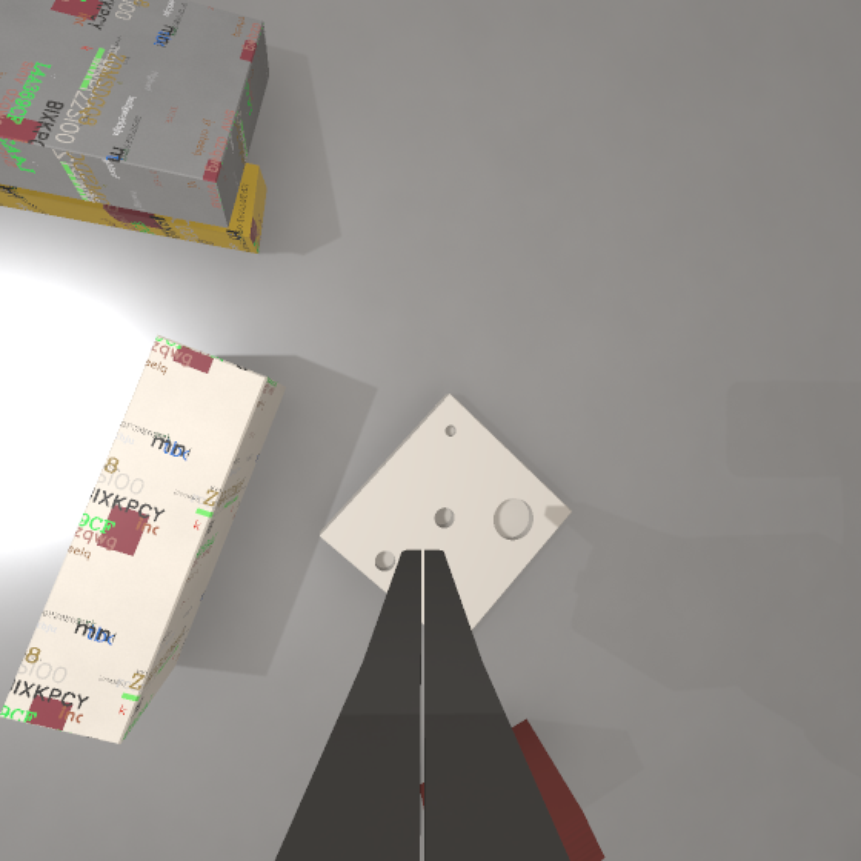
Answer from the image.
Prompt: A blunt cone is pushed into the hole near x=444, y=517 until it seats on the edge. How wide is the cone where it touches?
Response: 11 mm

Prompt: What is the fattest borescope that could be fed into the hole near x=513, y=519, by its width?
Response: 22 mm

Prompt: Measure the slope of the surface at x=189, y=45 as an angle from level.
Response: 21°

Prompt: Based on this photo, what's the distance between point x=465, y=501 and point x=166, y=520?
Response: 133 mm

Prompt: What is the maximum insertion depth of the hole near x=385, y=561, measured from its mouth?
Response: 6 mm

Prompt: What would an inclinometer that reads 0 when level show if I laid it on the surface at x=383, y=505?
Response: 0°

